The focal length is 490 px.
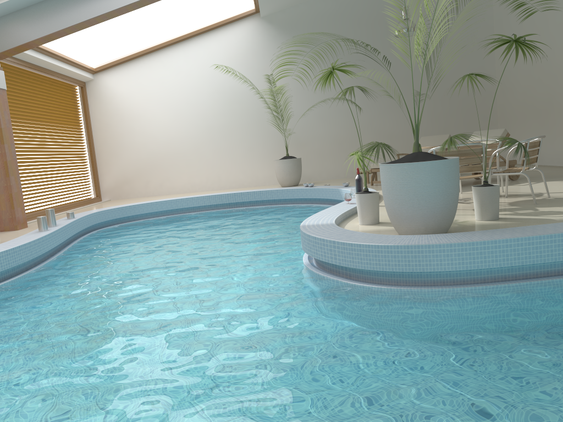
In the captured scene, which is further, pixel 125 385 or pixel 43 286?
pixel 43 286

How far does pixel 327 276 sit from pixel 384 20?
31.8ft

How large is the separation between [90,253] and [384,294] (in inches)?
172

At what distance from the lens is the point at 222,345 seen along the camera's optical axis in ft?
9.32

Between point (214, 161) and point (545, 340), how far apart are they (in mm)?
10564

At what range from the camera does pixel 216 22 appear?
12010mm

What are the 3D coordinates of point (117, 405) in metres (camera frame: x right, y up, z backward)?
(-0.75, -0.90, -2.25)

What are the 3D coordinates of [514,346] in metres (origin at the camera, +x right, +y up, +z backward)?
(1.18, -0.69, -2.46)

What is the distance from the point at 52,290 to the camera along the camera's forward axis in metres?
4.56

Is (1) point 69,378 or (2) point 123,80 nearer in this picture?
(1) point 69,378

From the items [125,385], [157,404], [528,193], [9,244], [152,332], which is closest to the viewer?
[157,404]

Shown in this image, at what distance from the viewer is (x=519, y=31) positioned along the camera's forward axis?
10820 millimetres

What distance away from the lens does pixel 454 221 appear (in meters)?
4.75

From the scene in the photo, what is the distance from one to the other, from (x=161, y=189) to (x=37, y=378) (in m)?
10.1

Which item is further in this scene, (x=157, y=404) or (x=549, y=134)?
(x=549, y=134)

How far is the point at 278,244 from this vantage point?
577 cm

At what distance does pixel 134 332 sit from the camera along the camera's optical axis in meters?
3.22

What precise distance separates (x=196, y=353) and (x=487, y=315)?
68.4 inches

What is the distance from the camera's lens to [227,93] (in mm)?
12217

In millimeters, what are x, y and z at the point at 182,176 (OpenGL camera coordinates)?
(-2539, 879, -12472)

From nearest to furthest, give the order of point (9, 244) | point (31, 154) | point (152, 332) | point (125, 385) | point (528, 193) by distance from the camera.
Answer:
point (125, 385), point (152, 332), point (9, 244), point (528, 193), point (31, 154)

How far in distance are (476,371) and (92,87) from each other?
475 inches

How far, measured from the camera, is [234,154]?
488 inches
